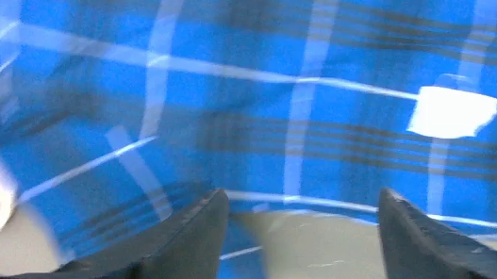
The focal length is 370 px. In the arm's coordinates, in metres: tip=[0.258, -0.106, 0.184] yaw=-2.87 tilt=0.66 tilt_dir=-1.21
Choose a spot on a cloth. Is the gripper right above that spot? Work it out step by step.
Cloth: pixel (173, 60)
Where the gripper would land: (316, 132)
Gap right in the image ≈ -0.115 m
Gap up in the image ≈ 0.061 m
Image right, in the arm's axes = (cos(yaw), sin(yaw)) = (cos(-2.87), sin(-2.87)) = (-0.963, -0.268)
Image up, in the arm's axes = (-sin(yaw), cos(yaw)) = (0.268, -0.963)
Move = gap right × image right + gap up × image up = -0.115 × (-0.963, -0.268) + 0.061 × (0.268, -0.963) = (0.127, -0.028) m
New position = tip + move = (0.258, -0.106) + (0.127, -0.028) = (0.385, -0.134) m
Distance to move = √(0.127² + (-0.028)²) = 0.130 m
Lined up (within 0.02 m)? 0.130 ≥ 0.02, so no
